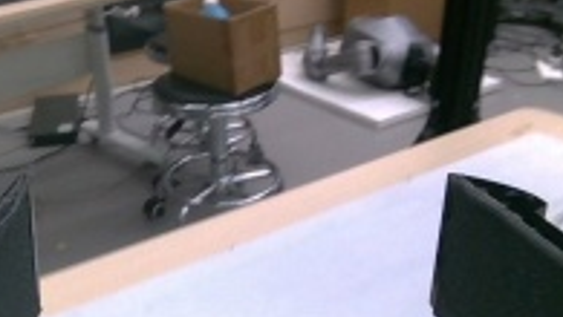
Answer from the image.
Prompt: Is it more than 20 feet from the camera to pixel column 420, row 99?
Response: No.

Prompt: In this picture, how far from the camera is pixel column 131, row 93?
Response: 8.7 feet.

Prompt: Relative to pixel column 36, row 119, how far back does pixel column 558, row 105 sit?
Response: 1.5 feet.

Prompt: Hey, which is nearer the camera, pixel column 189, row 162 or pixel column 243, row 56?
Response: Pixel column 243, row 56.

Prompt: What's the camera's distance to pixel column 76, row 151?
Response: 7.1 feet.

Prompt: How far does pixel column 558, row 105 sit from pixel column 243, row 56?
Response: 5.9 feet.

